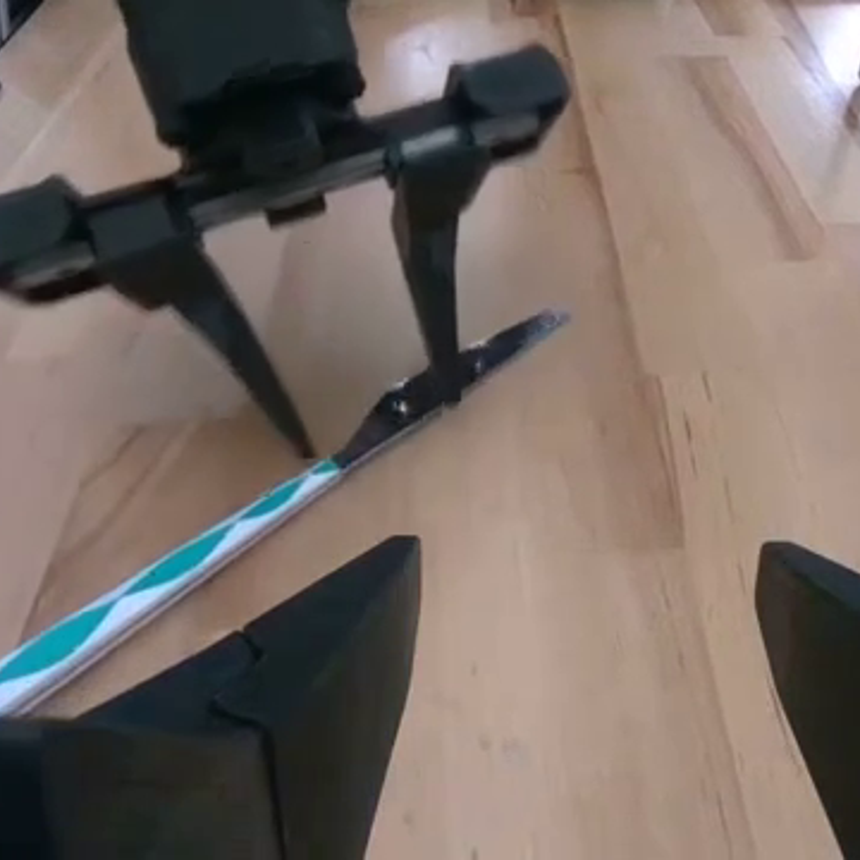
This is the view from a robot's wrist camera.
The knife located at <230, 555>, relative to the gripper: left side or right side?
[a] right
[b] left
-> b
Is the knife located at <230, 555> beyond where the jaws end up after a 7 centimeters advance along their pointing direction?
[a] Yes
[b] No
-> a
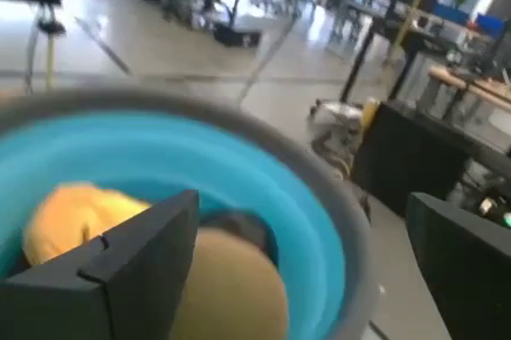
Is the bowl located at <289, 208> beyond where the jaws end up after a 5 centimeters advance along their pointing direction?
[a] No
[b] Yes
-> b
